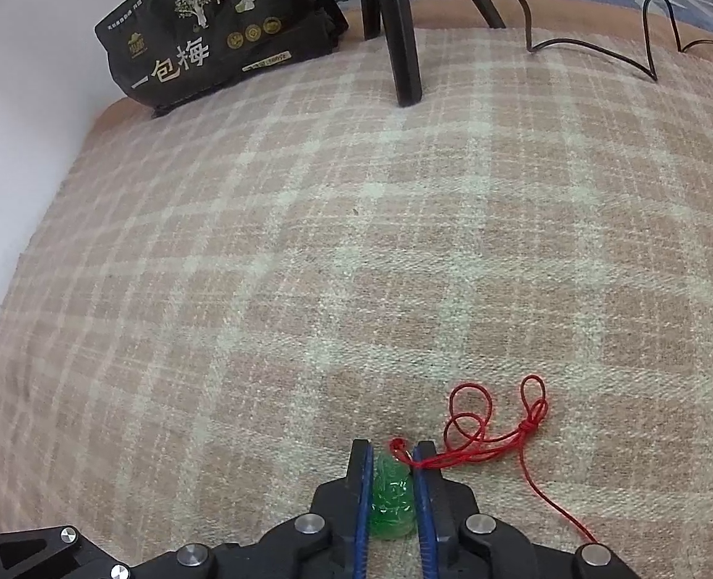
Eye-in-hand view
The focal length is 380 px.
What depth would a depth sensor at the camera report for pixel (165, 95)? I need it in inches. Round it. 13 in
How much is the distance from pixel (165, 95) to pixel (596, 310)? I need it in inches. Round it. 17 in
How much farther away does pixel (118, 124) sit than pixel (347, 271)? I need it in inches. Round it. 10 in
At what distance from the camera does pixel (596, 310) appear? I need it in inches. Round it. 4 in
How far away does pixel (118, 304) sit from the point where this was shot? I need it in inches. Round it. 8 in
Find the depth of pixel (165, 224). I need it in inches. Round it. 9 in
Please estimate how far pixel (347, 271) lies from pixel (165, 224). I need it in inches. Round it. 6 in
